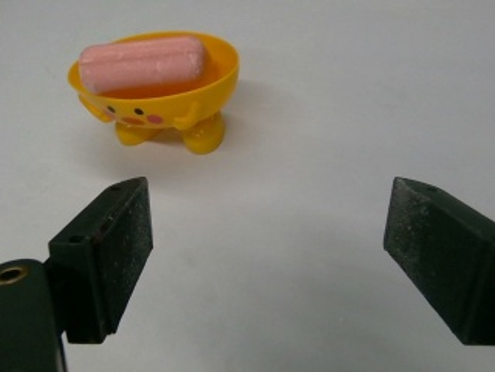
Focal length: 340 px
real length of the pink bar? Approx. 0.075 m
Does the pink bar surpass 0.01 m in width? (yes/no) Yes
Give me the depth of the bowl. Approx. 0.192 m
